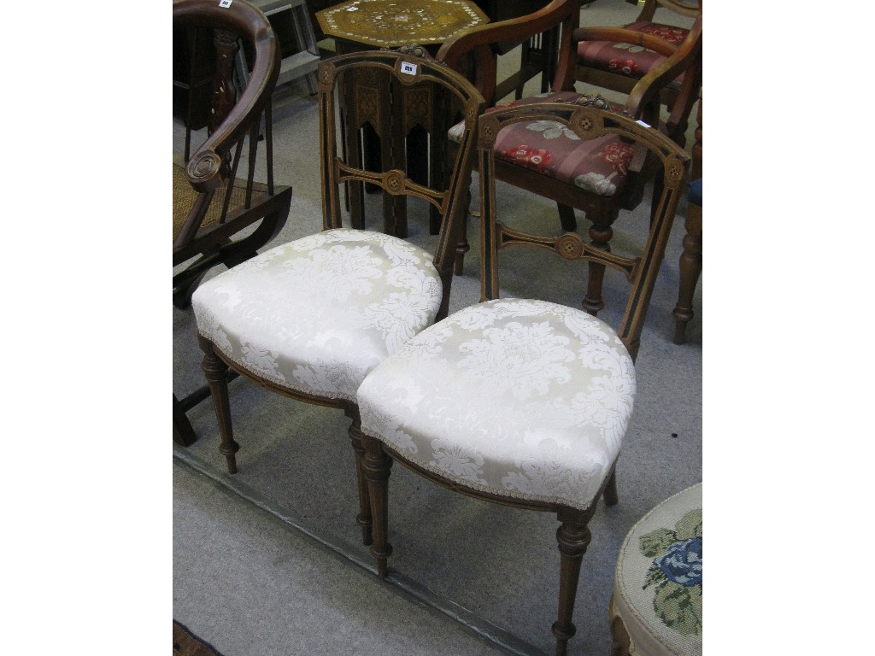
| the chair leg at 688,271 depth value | 286 cm |
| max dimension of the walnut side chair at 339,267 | 82 cm |
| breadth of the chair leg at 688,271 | 4 cm |
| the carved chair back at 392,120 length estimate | 60 cm |
